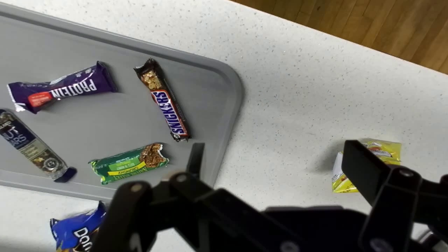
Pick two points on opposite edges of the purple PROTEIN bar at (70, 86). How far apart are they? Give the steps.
Real size ≈ 14.4 cm
Edges: (12, 101), (110, 76)
Size in the image = √((110 - 12)² + (101 - 76)²) = 101 px
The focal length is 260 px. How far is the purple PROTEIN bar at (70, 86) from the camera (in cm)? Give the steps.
Depth = focal length × real size / size in the image = 260 × 14.4 / 101 = 37.1 cm
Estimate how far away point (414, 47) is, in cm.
127.0
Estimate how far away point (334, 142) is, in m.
0.461
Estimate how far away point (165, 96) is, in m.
0.375
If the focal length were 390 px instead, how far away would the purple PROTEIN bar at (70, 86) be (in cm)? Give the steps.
Depth = focal length × real size / size in the image = 390 × 14.4 / 101 = 55.6 cm
